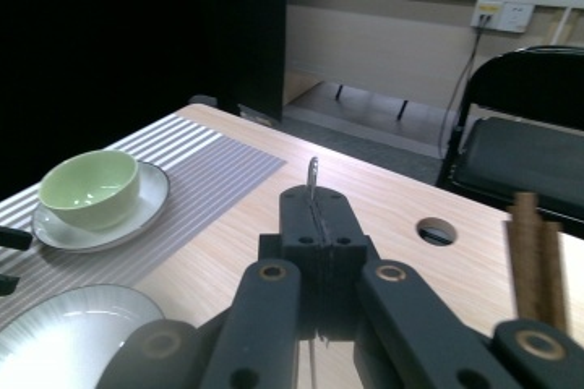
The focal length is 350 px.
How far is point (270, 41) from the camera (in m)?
1.46
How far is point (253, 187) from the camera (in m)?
0.53
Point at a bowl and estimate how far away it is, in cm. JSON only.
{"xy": [88, 190], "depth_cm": 49.7}
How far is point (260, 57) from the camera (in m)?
1.53
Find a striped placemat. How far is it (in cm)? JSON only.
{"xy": [214, 167], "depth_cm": 57.4}
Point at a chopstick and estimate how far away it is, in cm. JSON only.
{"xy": [532, 232], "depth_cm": 16.6}
